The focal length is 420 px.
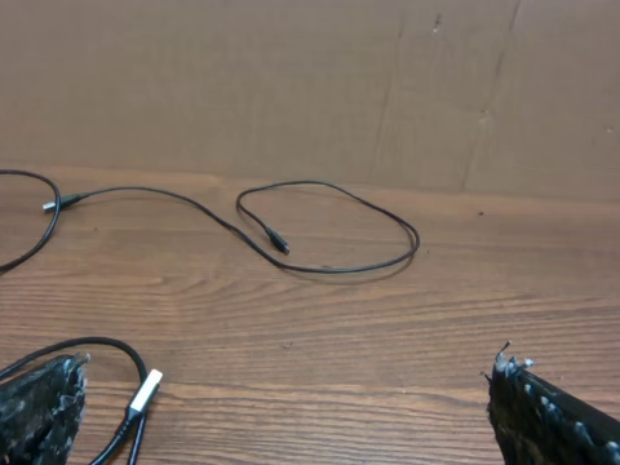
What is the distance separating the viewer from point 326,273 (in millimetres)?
427

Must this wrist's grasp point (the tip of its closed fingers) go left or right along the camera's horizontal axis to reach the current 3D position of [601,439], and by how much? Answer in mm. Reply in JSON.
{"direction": "right", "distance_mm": 50}

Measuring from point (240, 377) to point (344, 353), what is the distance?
0.276ft

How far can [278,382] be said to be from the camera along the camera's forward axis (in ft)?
0.989

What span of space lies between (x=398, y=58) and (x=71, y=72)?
429 mm

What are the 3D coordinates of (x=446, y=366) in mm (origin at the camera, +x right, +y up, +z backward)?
(107, -106, -335)

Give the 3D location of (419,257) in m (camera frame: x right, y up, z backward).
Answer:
(0.121, -0.028, -0.472)

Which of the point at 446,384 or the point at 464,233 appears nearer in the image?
the point at 446,384

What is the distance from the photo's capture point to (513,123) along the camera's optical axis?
2.022 feet

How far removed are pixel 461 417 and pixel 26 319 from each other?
338 mm

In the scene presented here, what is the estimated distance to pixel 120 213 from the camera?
1.591 feet

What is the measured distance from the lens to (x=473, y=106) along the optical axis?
0.600 metres

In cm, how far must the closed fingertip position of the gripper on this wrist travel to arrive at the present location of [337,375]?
23.3

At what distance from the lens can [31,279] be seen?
1.198 ft

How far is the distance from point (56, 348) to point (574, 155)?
712mm

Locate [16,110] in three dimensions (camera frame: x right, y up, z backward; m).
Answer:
(-0.398, 0.165, -0.548)

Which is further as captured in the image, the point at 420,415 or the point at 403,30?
the point at 403,30

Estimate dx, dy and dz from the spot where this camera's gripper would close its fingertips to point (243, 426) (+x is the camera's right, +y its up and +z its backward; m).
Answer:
(-0.038, -0.092, -0.174)

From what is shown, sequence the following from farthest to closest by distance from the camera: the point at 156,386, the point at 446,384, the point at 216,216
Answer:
the point at 216,216
the point at 446,384
the point at 156,386

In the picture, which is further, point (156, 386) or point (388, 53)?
point (388, 53)

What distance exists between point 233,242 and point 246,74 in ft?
0.784

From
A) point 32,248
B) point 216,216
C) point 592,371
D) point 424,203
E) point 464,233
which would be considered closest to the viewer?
point 592,371

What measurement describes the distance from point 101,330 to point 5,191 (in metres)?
0.299

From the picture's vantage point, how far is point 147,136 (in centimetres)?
58.0

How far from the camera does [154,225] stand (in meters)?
0.470

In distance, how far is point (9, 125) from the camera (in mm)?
556

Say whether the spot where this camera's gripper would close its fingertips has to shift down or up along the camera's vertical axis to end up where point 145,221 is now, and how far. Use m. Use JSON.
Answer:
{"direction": "up", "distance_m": 0.046}
